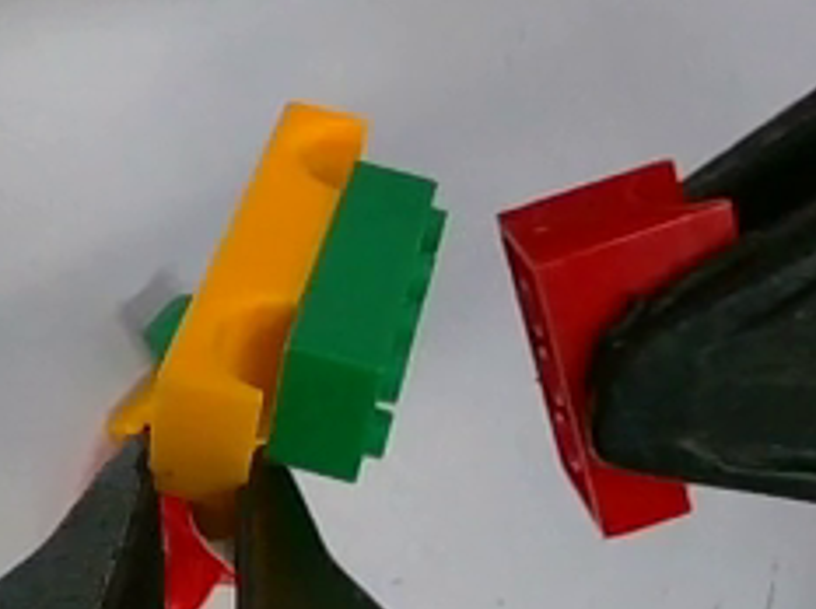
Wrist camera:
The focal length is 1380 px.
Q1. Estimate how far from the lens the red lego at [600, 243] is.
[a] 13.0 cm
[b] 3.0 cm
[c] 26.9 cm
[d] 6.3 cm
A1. a

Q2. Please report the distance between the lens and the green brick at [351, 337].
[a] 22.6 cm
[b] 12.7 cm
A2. b

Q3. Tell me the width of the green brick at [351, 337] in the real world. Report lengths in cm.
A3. 1.2 cm.

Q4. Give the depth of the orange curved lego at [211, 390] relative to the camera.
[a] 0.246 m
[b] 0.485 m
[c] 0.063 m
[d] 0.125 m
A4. d

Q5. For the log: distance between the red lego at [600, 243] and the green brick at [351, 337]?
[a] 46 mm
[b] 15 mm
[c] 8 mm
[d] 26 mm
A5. d

